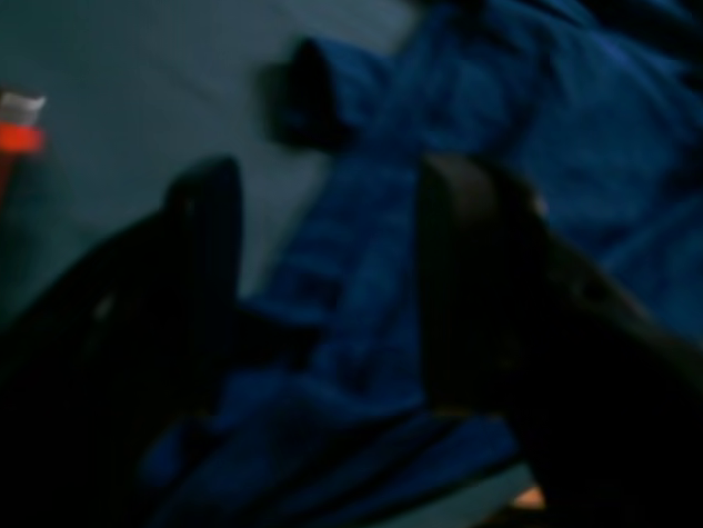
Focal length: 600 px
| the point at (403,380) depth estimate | 273 mm. |
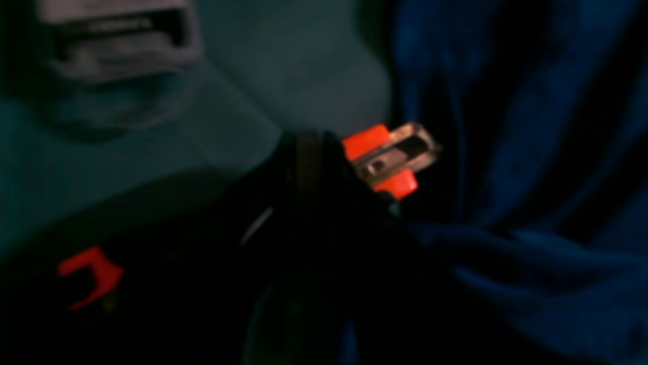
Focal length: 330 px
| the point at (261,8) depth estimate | 132 mm. |
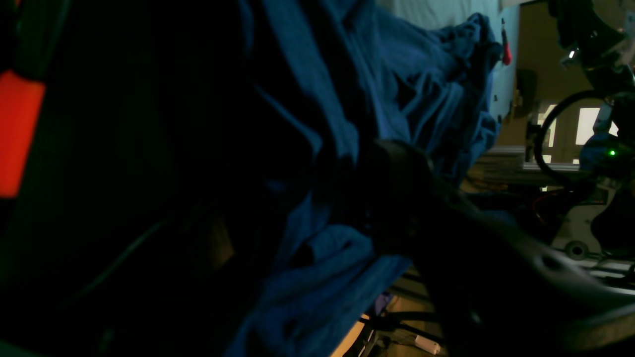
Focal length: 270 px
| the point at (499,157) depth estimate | 910 mm. |
